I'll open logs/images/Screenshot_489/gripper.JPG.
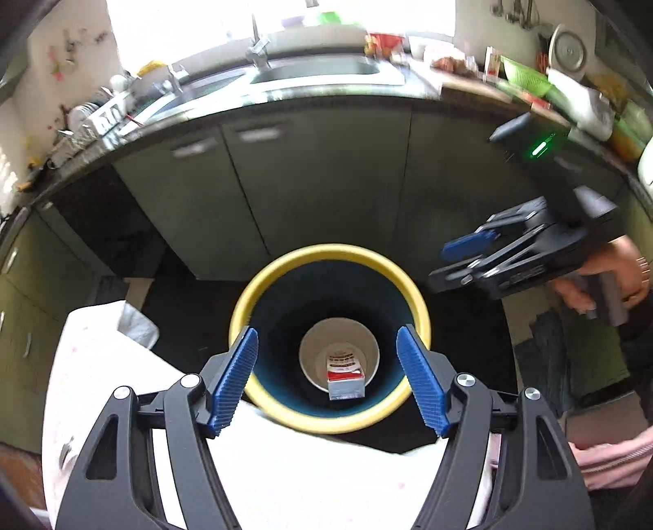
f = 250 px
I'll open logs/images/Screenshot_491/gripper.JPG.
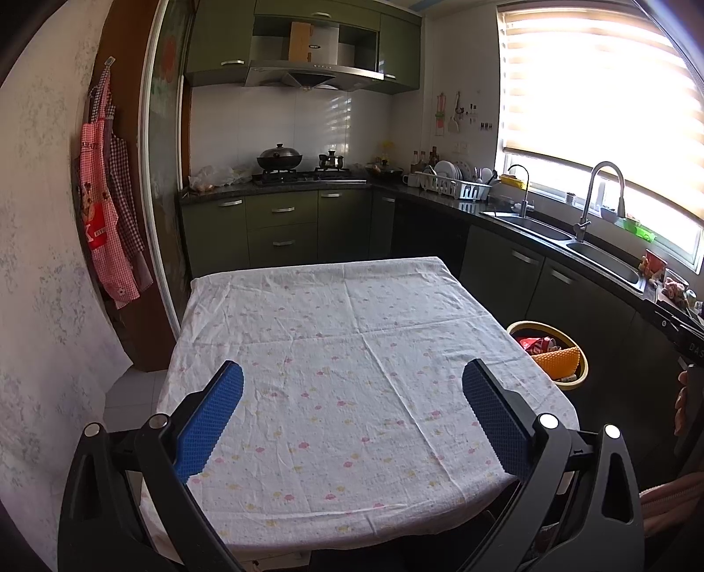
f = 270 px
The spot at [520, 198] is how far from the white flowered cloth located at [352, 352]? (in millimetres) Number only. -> 1466
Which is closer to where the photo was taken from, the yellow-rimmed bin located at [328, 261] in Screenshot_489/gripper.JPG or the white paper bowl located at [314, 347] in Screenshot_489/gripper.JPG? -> yellow-rimmed bin
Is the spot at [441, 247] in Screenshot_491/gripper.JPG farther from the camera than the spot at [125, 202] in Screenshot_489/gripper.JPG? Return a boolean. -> true
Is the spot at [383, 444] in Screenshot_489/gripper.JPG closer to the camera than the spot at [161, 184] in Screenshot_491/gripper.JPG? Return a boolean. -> true
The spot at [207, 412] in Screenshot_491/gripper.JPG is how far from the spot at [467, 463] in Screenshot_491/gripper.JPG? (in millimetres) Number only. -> 291
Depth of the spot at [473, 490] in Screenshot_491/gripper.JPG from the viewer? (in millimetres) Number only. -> 208
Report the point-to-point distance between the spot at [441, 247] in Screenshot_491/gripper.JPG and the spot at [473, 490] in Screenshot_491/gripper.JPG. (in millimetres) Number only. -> 1219
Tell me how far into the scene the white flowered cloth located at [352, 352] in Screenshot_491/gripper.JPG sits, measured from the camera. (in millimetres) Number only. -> 409
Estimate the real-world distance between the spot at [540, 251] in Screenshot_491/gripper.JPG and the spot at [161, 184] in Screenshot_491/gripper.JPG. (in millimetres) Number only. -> 1665
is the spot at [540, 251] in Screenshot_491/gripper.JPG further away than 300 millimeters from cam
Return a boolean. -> true
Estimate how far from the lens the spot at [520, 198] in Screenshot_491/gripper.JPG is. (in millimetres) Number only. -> 1285
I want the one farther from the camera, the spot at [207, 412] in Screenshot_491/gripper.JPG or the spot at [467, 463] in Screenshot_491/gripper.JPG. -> spot at [467, 463] in Screenshot_491/gripper.JPG
